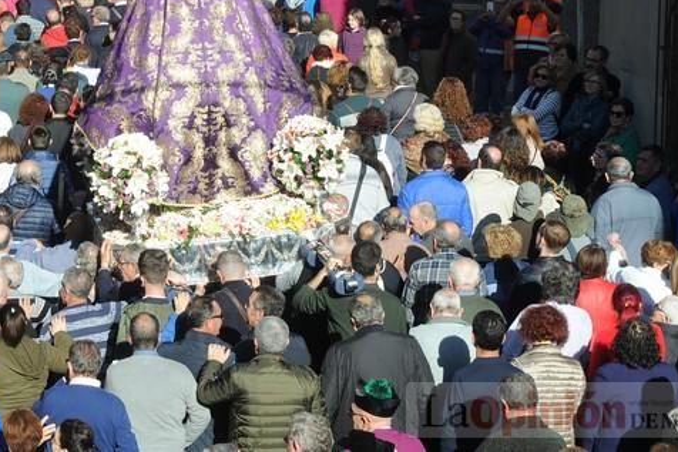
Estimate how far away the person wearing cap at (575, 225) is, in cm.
1093.0
